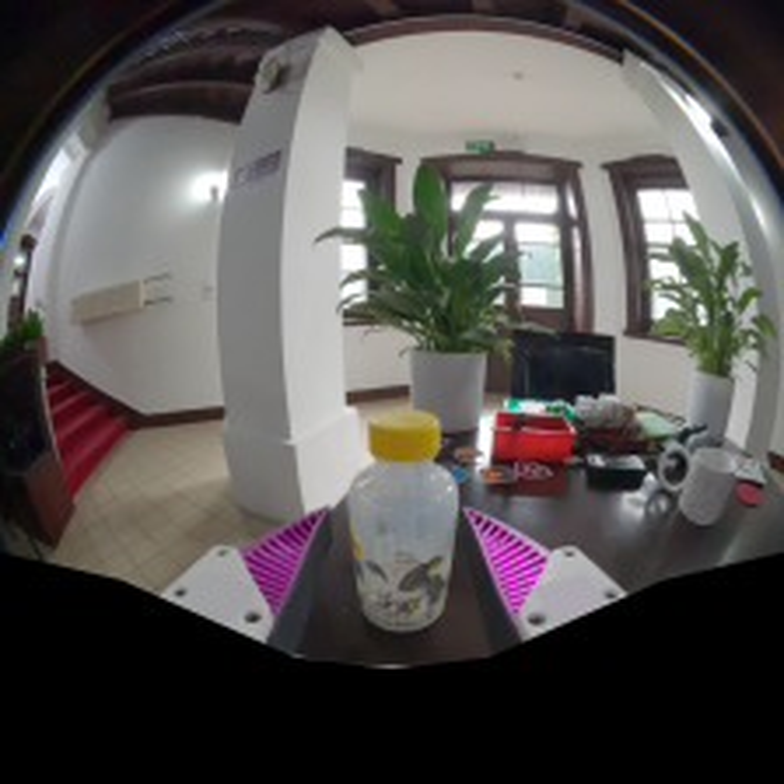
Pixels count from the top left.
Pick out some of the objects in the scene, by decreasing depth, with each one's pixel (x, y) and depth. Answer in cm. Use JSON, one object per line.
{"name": "black monitor", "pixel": [526, 344], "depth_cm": 106.7}
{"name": "green potted plant", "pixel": [442, 299], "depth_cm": 54.4}
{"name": "red plastic basket", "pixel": [544, 439], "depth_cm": 44.1}
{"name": "black box", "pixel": [603, 470], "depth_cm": 36.2}
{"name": "glass bottle", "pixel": [404, 509], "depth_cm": 15.8}

